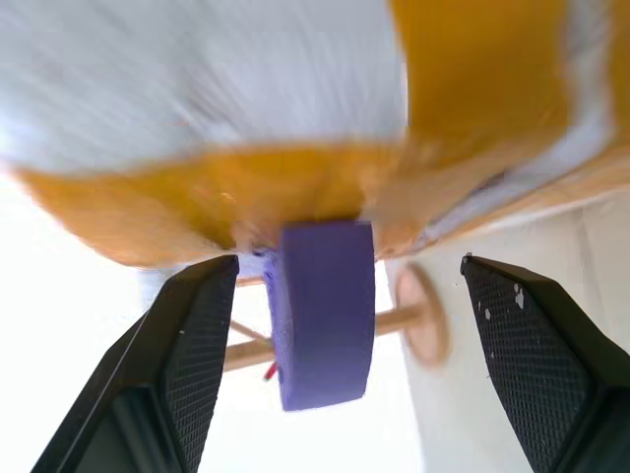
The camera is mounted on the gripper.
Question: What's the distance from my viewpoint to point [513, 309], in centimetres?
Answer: 8.1 centimetres.

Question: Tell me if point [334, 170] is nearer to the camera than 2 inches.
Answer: No.

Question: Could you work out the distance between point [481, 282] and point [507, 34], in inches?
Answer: 2.1 inches.

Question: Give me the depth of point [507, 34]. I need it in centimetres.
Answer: 7.2 centimetres.

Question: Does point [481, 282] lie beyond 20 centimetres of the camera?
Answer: No.

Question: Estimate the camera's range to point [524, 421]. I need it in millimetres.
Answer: 80 millimetres.

